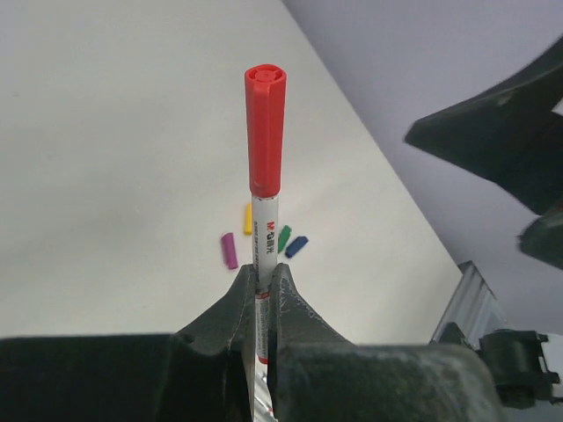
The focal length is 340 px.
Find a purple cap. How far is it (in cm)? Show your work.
Pixel: (227, 239)
Edge pixels: (226, 234), (231, 268)
Apparent size = sqrt((231 - 226)^2 + (268 - 234)^2) = 34 px
Real size ≈ 4.1 cm
Depth = focal length * real size / apparent size = 340 * 4.1 / 34 = 41.0 cm
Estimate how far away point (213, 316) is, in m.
0.090
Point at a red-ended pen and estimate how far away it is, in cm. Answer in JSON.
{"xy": [265, 79], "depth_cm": 9.7}
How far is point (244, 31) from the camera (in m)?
0.607
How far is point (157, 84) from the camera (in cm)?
43.7
